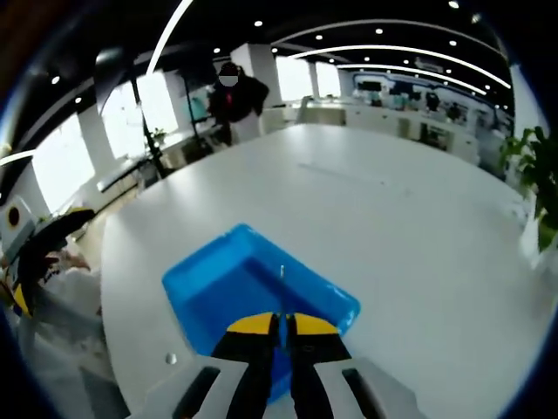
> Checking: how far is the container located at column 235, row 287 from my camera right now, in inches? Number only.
8.4
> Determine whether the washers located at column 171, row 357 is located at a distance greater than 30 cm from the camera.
Nope.
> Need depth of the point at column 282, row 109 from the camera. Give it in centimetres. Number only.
274.7
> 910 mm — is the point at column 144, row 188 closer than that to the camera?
Nope.
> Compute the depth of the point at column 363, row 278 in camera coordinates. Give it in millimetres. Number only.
201
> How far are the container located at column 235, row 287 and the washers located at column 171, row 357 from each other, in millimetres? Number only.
124
